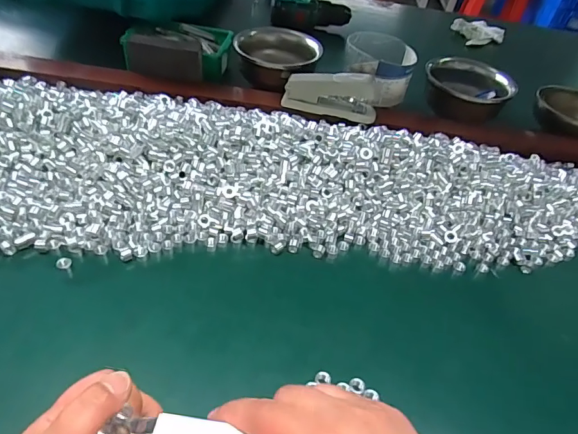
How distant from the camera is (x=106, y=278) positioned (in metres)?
0.381

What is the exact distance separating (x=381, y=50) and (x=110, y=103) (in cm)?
38.5

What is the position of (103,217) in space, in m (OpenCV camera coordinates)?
(-0.180, 0.001, 0.415)

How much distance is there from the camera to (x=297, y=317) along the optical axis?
37.6cm

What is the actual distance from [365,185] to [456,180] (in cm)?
11.3

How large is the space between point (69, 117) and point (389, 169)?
352mm

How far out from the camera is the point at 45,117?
450mm

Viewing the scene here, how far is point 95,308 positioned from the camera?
353 millimetres

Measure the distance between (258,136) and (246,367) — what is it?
9.74 inches

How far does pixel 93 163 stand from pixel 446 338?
1.274ft

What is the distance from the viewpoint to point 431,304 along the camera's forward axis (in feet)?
1.367

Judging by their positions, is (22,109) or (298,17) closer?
(22,109)

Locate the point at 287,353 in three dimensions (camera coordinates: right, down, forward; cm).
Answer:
(-0.1, 11.0, 34.6)

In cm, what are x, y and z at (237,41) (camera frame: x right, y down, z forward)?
(-7.7, -26.1, 63.8)

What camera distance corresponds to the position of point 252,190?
0.451m

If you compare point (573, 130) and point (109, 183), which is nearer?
point (109, 183)

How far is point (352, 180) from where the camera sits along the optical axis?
467mm

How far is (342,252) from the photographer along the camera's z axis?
0.435 m

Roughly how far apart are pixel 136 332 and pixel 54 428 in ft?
0.441

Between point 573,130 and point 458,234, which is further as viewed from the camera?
point 573,130

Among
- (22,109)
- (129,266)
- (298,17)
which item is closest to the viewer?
(129,266)

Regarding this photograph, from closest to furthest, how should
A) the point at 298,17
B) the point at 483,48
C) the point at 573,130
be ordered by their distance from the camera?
the point at 573,130 → the point at 298,17 → the point at 483,48

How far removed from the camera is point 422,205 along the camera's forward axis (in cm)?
46.9
